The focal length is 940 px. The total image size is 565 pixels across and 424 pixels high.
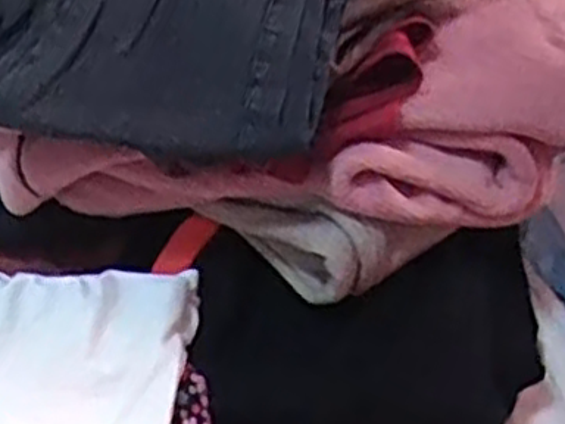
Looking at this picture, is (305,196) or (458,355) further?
(458,355)

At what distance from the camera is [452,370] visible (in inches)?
28.91

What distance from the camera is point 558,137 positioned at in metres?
0.681

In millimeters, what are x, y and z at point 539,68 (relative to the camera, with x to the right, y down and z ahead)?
(187, -105, 677)

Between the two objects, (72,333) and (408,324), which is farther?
(408,324)

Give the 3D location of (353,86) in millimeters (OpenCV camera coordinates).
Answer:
(51, -89, 660)

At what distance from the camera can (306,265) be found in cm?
68.8

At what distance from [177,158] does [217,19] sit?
103 mm

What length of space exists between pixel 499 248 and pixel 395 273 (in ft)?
0.313

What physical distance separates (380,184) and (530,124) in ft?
0.399

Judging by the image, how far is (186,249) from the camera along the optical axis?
72.9 cm

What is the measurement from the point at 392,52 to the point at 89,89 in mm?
215

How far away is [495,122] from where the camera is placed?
67.5 centimetres

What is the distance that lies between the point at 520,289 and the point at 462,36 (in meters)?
0.209

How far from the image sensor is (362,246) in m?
0.665

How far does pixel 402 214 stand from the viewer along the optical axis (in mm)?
663

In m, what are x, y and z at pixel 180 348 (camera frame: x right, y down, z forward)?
(-0.072, 0.095, 0.662)

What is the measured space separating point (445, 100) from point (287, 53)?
125mm

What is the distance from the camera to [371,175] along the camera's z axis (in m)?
0.648

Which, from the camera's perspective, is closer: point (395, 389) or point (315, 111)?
point (315, 111)

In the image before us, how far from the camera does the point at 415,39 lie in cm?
67.0
